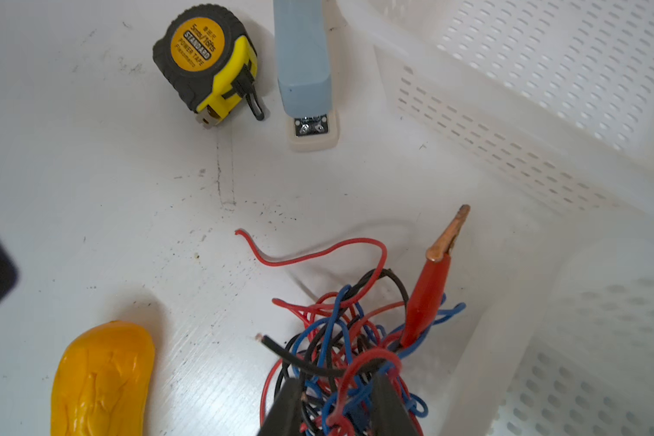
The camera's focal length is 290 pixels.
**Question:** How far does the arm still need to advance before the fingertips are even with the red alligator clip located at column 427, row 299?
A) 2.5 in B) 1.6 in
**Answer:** B

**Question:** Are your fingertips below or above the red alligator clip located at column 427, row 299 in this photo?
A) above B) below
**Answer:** B

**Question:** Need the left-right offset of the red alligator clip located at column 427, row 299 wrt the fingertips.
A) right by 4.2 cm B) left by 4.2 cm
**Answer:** A

